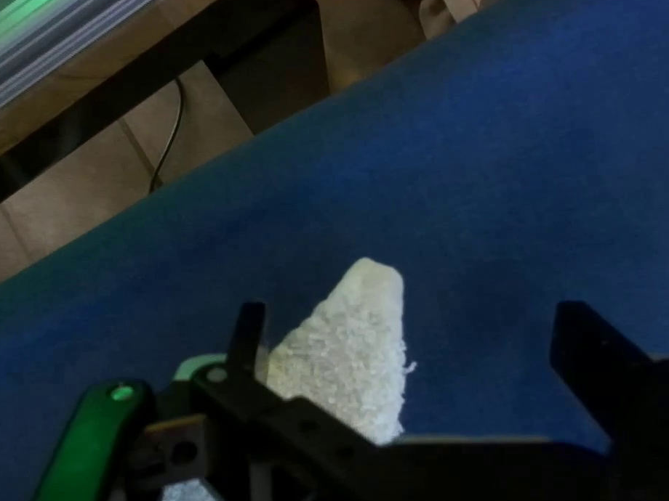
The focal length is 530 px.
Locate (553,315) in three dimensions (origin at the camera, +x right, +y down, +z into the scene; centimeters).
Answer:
(7.3, 2.2, 18.0)

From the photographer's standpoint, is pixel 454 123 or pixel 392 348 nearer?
pixel 392 348

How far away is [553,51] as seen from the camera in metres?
0.186

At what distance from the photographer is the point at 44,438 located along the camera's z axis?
6.88 inches

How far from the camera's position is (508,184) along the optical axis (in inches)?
7.24

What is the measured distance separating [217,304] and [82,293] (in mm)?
46

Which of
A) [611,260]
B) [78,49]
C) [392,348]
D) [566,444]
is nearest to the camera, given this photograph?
[566,444]

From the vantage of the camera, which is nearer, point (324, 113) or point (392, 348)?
point (392, 348)

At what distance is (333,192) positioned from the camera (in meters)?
0.182

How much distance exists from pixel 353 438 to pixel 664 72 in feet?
0.567

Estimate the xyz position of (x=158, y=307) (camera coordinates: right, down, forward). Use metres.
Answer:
(-0.060, 0.019, 0.178)

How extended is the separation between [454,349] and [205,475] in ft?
0.311

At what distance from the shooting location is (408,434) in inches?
6.82

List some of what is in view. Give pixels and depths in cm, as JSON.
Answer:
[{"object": "rough white cloth", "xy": [353, 359], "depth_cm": 15.9}]

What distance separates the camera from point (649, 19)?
187 millimetres

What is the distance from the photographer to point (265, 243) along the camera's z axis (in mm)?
180

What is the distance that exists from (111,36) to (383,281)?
20.9cm

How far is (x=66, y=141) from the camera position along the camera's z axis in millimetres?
342
